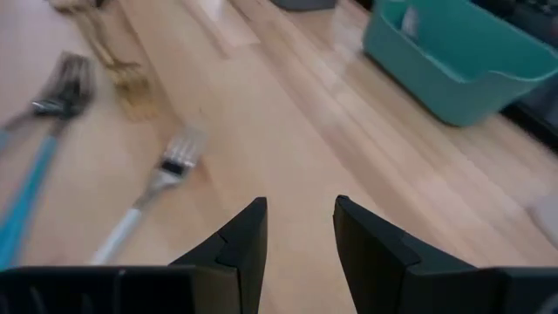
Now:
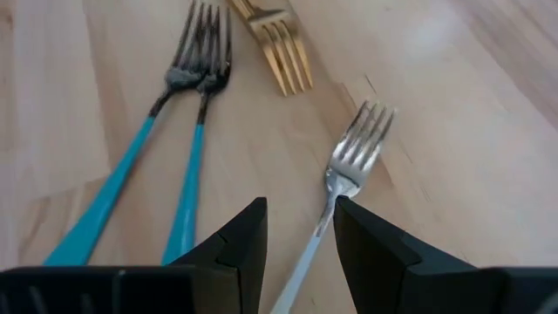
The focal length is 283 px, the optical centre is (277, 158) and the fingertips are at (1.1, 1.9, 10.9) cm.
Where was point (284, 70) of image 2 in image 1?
[134, 105]
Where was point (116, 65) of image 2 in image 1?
out of view
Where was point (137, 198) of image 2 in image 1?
out of view
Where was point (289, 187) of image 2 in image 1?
[123, 182]
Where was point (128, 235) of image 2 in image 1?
out of view
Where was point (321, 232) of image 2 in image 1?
[143, 206]
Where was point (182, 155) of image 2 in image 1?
[31, 160]
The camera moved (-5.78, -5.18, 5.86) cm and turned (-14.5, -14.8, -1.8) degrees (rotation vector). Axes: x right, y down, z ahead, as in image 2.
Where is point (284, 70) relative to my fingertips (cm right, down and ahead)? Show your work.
Same point in image 1: (134, 105)
Lens distortion: small
With the camera's turn undone = (134, 105) rotated by (14.5, 14.8, 1.8) degrees = (212, 31)
Parallax in x = 212 - 284 = -72 px
Pixels from centre = 212 - 277 = -65 px
Depth = (focal length * move right - pixels from centre * move ahead) / parallax = (283 * (-5.78) - (-65) * 5.86) / (-72) = (-1635.74 - (-380.9)) / (-72) = -1254.84 / (-72) = 17.4 cm
Right of the camera = (x - centre x) * depth / focal length = (284 - 277) * 17.4 / 283 = 0.4 cm
Down from the camera = (y - centre y) * depth / focal length = (70 - 158) * 17.4 / 283 = -5.4 cm
Offset = (right, down, depth) - fingertips = (0.4, -5.4, 17.4) - (1.1, 1.9, 10.9) = (-0.7, -7.3, 6.5) cm
Would closing now pinch that exact spot? no
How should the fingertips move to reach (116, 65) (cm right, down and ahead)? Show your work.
Same point in image 1: out of view, so can't triangulate
Depth ~ 17.5 cm
Right of the camera ~ -10.1 cm
Down from the camera ~ -5.8 cm
Offset = (right, down, depth) - fingertips = (-10.1, -5.8, 17.5) - (1.1, 1.9, 10.9) = (-11.2, -7.7, 6.6) cm
Would closing now pinch that exact spot? no
